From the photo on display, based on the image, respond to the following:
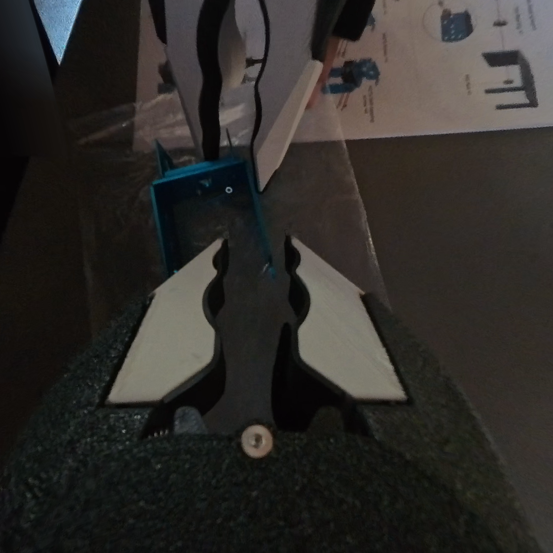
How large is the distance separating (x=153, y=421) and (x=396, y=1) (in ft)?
0.897

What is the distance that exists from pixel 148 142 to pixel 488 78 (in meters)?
0.221

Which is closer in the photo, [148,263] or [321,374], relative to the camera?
[321,374]

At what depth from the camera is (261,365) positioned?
0.514 feet

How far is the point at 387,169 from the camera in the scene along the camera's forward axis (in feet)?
0.557

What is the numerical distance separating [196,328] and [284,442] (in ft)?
0.135

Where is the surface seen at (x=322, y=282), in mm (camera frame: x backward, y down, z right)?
(-102, 2, 16)

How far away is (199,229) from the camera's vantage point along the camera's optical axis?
16.7 cm

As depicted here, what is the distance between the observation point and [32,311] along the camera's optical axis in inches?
6.36

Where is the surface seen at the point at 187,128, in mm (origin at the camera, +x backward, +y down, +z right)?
(-175, -99, -60)

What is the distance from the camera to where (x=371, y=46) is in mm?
180

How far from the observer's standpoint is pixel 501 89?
0.174 m

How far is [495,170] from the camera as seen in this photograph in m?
0.168

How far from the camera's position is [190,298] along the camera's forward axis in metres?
0.091

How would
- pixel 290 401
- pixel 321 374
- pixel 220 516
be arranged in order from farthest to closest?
pixel 290 401, pixel 321 374, pixel 220 516

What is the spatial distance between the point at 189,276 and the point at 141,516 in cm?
7.1

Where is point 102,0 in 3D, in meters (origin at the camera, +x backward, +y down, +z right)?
(-0.188, -0.207, -0.130)

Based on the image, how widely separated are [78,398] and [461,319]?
0.176 meters

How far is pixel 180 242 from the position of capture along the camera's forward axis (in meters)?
0.166

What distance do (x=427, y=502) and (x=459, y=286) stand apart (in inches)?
5.56

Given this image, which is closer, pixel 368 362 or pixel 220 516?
pixel 220 516

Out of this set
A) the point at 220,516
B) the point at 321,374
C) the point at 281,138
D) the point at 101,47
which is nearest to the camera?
the point at 220,516

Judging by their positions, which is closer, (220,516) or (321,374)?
(220,516)
